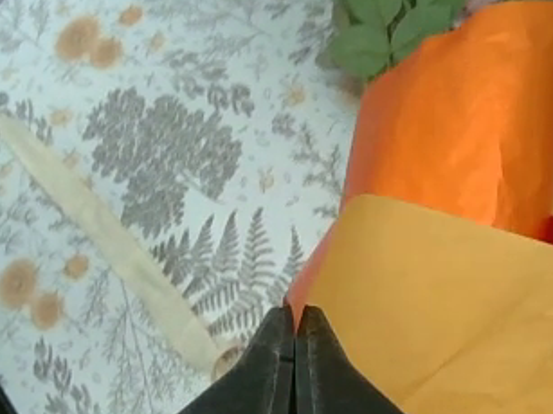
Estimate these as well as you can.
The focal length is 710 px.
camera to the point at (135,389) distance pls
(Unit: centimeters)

It's roughly 47.0 cm from the lens.

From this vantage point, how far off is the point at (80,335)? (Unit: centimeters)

I'd say 50.6 cm.

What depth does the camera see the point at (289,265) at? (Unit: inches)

That's 18.0 in.

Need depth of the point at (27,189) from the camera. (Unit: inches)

Looks like 22.9 in.

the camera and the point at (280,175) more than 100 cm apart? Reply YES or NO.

NO

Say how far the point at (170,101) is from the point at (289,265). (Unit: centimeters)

17.7 cm or so.

